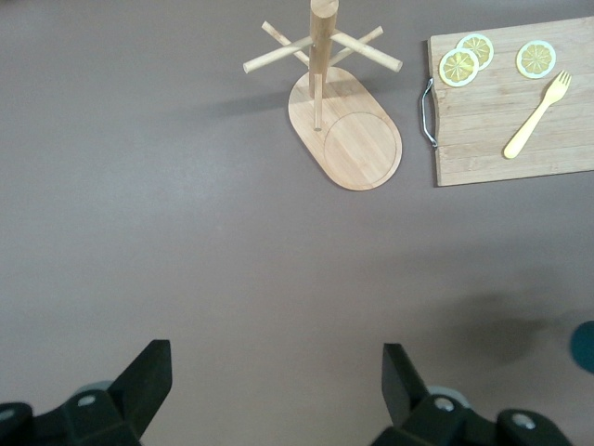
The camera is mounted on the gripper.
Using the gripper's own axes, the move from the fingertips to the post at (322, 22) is 30 millimetres to the right, 230 millimetres up and 175 millimetres forward.
